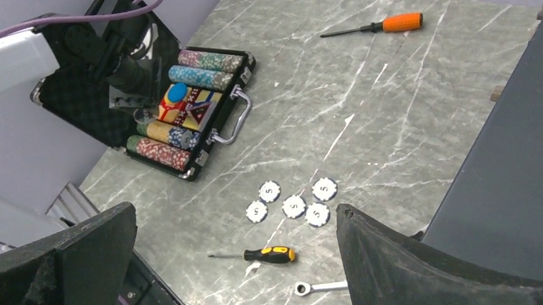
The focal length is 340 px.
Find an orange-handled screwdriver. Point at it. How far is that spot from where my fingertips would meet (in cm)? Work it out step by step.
Where the fingertips would meet: pixel (234, 209), depth ≈ 14.9 cm
Orange-handled screwdriver: pixel (408, 22), depth ≈ 58.9 cm
Forward = object depth − fingertip depth = 58.9 − 14.9 = 44.0 cm
Right of the fingertips ≈ 28.7 cm
Down from the fingertips ≈ -27.0 cm
Distance = √(forward² + right² + down²) = √(44.0² + 28.7² + (-27.0)²) = 59.1 cm
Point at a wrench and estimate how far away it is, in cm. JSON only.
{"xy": [304, 288], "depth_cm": 50.3}
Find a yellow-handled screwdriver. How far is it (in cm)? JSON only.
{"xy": [276, 254], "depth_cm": 51.7}
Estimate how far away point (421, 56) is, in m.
0.57
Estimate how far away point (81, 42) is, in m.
0.45
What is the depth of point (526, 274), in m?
0.16
